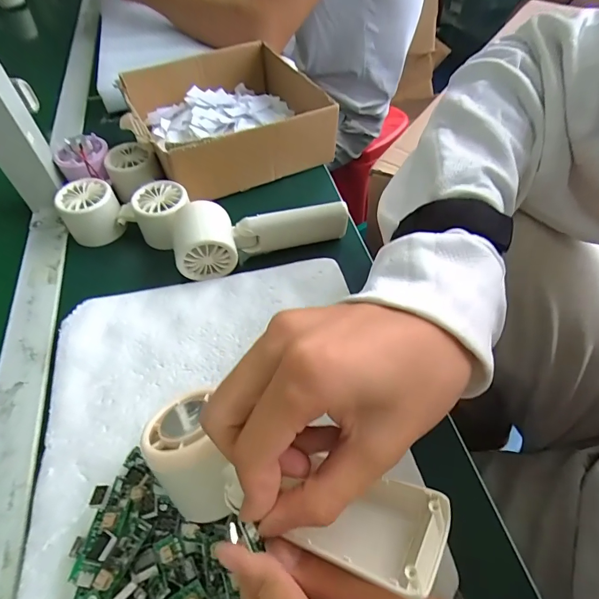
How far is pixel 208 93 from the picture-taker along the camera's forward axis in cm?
50.4

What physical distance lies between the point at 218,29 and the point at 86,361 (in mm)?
571

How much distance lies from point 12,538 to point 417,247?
30.7 cm

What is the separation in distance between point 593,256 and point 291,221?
23.8 centimetres

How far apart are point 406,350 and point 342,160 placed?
865mm

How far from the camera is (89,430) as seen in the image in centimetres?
28.6

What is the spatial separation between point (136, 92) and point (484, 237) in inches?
19.08

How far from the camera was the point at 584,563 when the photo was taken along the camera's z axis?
13.11 inches

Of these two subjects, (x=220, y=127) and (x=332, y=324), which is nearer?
(x=332, y=324)

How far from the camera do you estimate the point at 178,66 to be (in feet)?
1.613

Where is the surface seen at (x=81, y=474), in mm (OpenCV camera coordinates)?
(-147, 118, 267)

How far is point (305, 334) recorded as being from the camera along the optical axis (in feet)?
0.511

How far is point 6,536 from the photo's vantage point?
255 mm

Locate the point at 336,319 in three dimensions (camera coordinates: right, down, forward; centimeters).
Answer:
(1.5, 0.8, 16.4)

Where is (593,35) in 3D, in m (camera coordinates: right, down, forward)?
(0.168, -0.151, 0.226)

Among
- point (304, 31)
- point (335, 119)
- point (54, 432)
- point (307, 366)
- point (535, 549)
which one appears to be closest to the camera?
point (307, 366)

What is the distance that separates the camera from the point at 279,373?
0.148 metres

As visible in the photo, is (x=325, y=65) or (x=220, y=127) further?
(x=325, y=65)

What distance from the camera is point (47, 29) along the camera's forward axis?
0.949 meters

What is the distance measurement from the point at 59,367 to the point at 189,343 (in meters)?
0.104

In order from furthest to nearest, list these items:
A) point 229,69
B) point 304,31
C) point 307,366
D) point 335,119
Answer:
point 304,31 → point 229,69 → point 335,119 → point 307,366

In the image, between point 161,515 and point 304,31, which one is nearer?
point 161,515

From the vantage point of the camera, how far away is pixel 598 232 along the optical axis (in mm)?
259
